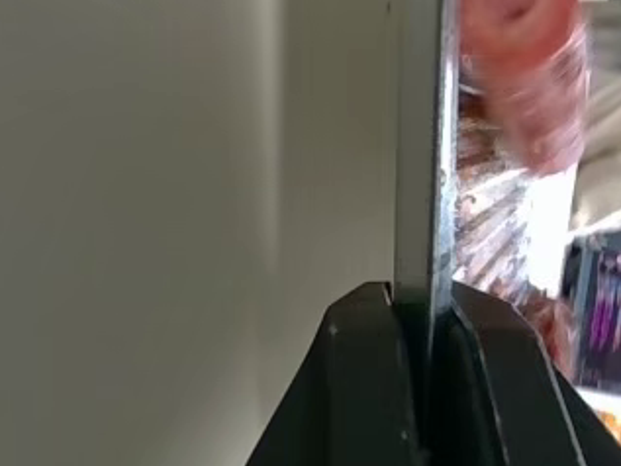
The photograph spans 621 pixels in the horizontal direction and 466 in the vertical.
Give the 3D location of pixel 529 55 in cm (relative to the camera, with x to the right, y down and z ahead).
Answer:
(3.8, -3.1, 13.2)

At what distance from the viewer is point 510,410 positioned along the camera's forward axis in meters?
0.07

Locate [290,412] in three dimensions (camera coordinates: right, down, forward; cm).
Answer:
(-0.2, 1.7, 7.2)

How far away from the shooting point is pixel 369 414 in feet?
0.22

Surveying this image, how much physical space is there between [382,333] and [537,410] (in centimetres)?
1.7

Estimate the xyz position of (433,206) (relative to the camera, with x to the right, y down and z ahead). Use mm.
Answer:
(13, -3, 78)

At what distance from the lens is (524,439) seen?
0.209 feet

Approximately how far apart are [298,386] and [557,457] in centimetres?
2.5

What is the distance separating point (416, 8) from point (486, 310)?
0.104 ft

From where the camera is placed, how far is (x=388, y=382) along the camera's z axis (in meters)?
0.07

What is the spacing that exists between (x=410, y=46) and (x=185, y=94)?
45 mm

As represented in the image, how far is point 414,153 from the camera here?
0.251 ft

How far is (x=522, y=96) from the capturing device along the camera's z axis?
0.14 meters

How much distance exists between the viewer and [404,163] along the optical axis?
0.08 meters

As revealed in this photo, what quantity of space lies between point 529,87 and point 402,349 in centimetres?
7.8

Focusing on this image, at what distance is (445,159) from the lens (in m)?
0.08

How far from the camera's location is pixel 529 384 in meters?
0.07
